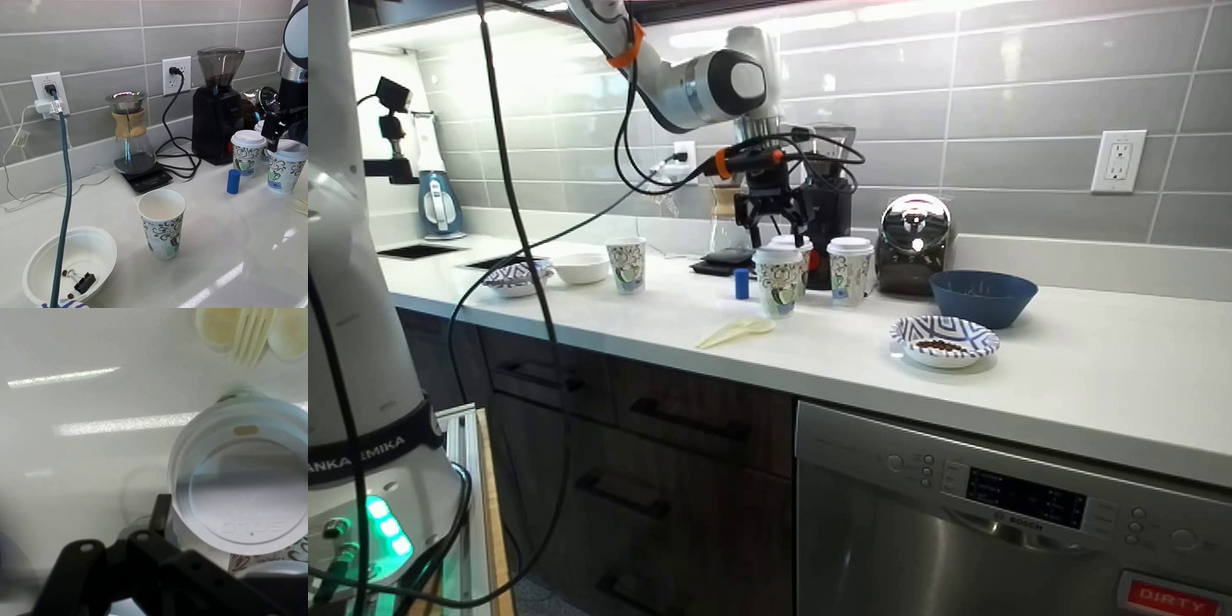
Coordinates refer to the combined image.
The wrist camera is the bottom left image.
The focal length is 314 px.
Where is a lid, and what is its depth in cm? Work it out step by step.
Position in the image: (253, 483)
Opposite edges: (224, 551), (278, 399)
Span in the image = sqrt((278 - 224)^2 + (551 - 399)^2) = 161 px
Real span: about 8.5 cm
Distance = focal length * real span / span in the image = 314 * 8.5 / 161 = 16.6 cm
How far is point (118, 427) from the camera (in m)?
0.285
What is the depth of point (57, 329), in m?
0.256
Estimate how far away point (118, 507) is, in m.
0.321
